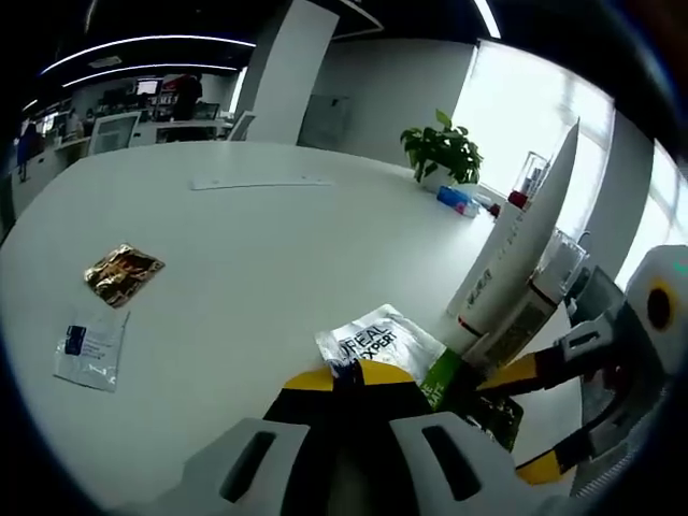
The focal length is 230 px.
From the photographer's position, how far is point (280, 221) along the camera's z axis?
0.872ft

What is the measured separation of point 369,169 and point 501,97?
2.149 meters

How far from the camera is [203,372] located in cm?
9.4

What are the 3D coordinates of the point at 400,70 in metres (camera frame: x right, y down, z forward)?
(0.672, -2.402, 2.126)

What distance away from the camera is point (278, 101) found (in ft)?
7.258

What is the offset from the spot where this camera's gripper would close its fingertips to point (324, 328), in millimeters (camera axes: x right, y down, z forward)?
(-14, -2, 27)

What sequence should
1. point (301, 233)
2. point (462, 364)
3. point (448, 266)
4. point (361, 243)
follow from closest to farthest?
point (462, 364) < point (301, 233) < point (361, 243) < point (448, 266)

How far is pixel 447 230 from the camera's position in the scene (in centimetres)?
45.8

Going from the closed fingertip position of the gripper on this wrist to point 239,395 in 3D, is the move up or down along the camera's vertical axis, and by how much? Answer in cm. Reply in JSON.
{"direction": "down", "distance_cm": 2.1}

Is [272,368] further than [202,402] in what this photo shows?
Yes

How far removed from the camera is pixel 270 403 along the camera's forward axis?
0.095 meters

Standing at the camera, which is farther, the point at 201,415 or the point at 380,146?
the point at 380,146

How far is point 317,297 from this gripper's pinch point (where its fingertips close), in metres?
0.059

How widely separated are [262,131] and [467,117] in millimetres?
2392

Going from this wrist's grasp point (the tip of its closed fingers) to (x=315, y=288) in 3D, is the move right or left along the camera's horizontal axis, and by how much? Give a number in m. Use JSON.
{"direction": "left", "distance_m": 0.024}

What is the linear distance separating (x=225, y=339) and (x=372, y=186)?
21.89 inches

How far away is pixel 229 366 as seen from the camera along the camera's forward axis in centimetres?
10.4

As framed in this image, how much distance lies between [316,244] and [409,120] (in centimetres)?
270.5

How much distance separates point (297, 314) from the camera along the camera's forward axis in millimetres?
155

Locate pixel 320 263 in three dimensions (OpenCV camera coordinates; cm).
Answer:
(-2.6, 0.6, 21.6)

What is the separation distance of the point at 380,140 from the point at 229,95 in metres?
4.058

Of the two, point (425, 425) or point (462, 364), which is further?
point (462, 364)

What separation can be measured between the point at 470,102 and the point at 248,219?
2.706m

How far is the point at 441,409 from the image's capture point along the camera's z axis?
0.353 feet

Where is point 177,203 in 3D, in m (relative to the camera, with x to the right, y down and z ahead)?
(-0.224, -0.071, 0.231)

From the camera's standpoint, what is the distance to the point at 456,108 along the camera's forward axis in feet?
6.190

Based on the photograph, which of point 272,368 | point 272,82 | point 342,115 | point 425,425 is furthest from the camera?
point 342,115
